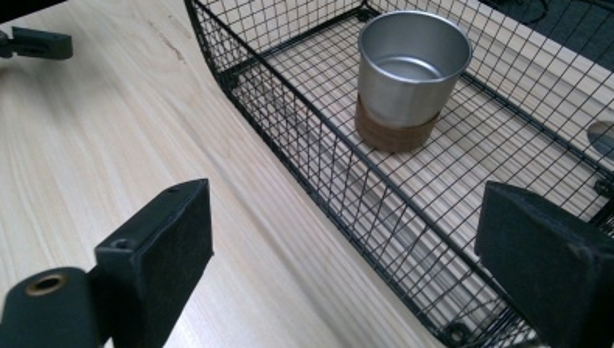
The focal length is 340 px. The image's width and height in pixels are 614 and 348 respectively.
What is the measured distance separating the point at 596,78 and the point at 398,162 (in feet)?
0.762

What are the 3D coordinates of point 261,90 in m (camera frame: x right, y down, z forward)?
(-0.045, -0.084, 0.341)

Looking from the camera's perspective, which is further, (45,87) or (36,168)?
(45,87)

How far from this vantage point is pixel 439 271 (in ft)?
0.751

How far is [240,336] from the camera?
0.736 ft

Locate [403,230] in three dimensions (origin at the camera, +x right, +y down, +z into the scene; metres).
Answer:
(0.074, 0.043, 0.258)

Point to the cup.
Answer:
[411, 76]

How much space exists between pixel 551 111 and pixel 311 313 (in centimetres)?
28.7

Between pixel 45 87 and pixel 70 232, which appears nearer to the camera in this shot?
pixel 70 232

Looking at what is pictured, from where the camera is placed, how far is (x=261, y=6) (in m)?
0.424

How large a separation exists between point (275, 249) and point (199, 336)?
0.076 metres

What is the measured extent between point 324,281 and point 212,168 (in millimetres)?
136

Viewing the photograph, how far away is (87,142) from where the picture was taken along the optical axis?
0.315 metres

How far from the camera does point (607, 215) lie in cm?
25.4

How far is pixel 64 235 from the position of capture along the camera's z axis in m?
0.266

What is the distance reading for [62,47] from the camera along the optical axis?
0.989 ft

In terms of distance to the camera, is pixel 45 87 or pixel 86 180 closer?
pixel 86 180

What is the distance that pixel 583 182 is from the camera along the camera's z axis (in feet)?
0.896
